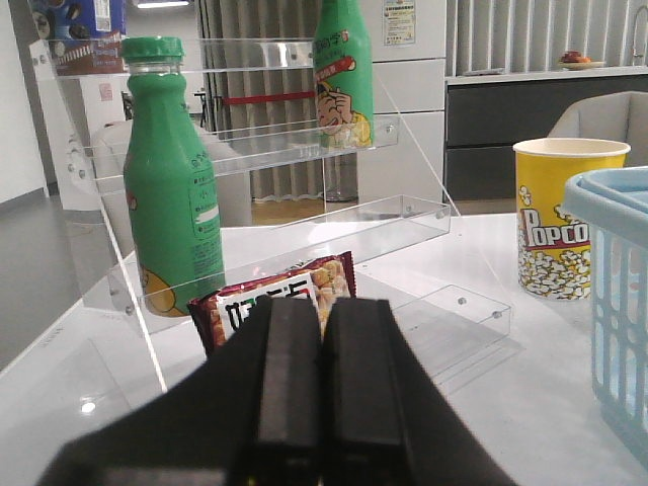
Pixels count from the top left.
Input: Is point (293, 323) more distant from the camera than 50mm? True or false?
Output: true
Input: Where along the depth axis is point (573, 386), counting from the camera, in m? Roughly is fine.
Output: about 0.44m
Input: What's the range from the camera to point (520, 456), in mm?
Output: about 363mm
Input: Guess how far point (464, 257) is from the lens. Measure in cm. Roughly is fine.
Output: about 74cm
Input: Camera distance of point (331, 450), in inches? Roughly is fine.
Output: about 3in
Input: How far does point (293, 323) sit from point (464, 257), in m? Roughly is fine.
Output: about 0.67m
